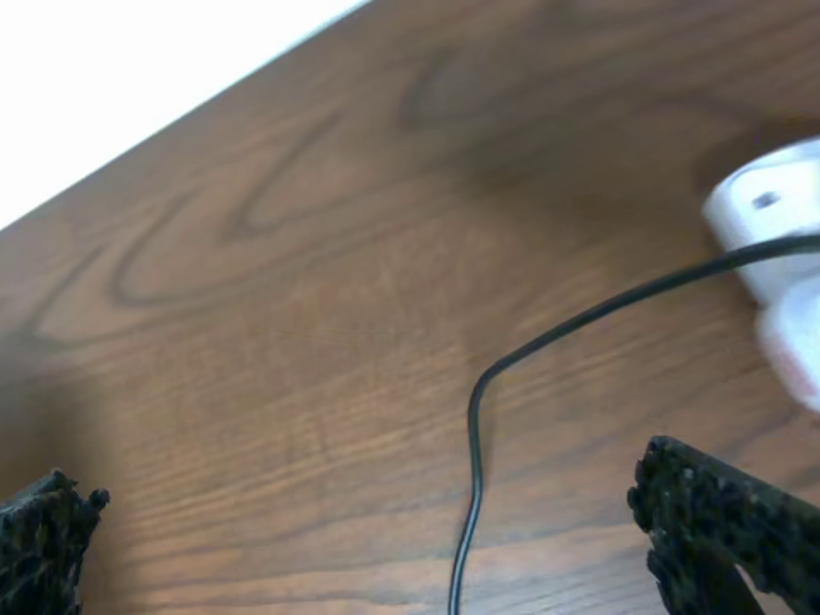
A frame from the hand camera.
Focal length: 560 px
To center the narrow white plastic power strip @ <812, 188> on the tool axis, the gripper moves 0.192 metres to the right and 0.021 metres up.
The gripper's remaining advance to be level with the narrow white plastic power strip @ <812, 188> is 0.152 metres.
